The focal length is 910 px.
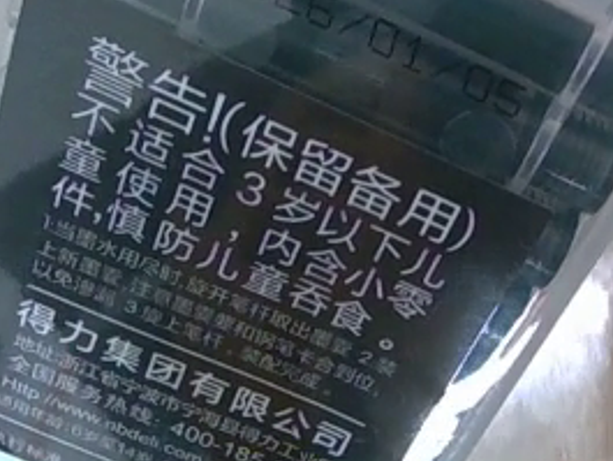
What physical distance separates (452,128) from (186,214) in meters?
0.026

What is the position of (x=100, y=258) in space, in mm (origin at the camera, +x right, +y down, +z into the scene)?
(-19, 3, 91)

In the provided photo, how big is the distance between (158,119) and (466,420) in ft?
0.139

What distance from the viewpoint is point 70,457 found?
0.104m

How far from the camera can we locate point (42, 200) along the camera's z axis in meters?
0.090

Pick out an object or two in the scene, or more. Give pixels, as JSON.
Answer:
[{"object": "clear pack", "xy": [297, 174]}]

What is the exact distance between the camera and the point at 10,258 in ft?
0.308

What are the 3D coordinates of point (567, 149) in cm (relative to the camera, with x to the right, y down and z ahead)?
(2.2, -0.7, 7.5)

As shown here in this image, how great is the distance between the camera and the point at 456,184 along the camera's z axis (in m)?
0.078

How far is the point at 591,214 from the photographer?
78 mm

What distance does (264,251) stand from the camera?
8.6cm

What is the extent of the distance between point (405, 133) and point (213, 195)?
0.019 m

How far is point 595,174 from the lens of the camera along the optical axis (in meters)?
0.076

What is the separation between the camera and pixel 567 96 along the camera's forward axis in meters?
0.073
